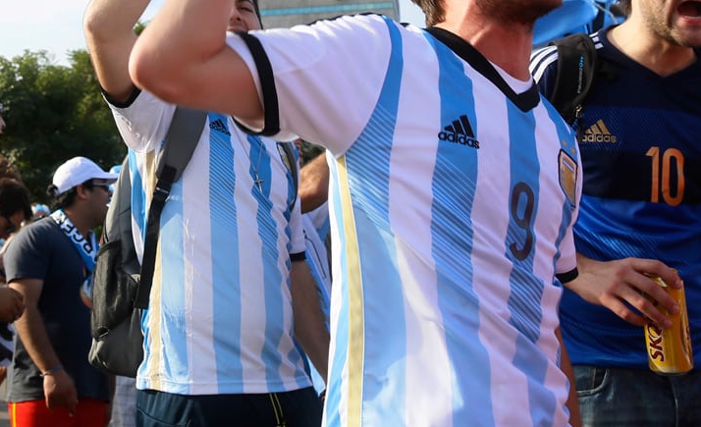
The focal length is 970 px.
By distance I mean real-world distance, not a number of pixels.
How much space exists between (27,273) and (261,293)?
2848mm

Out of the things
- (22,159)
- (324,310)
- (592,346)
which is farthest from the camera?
(22,159)

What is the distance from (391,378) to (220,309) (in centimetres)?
135

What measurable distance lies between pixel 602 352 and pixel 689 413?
0.32 meters

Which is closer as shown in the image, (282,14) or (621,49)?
(621,49)

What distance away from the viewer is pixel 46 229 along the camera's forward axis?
19.2 feet

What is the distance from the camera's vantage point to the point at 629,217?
10.1ft

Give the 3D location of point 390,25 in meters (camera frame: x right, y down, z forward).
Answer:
(0.08, -0.40, 2.02)

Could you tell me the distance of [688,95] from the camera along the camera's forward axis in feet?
10.6

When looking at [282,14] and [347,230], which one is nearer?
[347,230]

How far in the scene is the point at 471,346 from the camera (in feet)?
6.24

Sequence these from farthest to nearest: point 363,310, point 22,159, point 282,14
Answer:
point 282,14
point 22,159
point 363,310

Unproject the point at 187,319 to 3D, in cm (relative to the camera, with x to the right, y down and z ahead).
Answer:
(-52, 34, 313)

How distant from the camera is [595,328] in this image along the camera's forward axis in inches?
121

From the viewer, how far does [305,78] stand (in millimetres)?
1796

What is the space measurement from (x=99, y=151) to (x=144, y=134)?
33371 millimetres

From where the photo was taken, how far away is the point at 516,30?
2285 millimetres

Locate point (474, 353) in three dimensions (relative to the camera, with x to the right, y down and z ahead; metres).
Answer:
(0.24, 0.27, 1.90)

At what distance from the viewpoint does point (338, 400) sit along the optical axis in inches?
77.9

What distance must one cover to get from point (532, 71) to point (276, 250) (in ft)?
3.46

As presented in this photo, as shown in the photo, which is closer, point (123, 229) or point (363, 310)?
point (363, 310)

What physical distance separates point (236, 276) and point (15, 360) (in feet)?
9.71

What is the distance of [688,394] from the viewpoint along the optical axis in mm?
3016
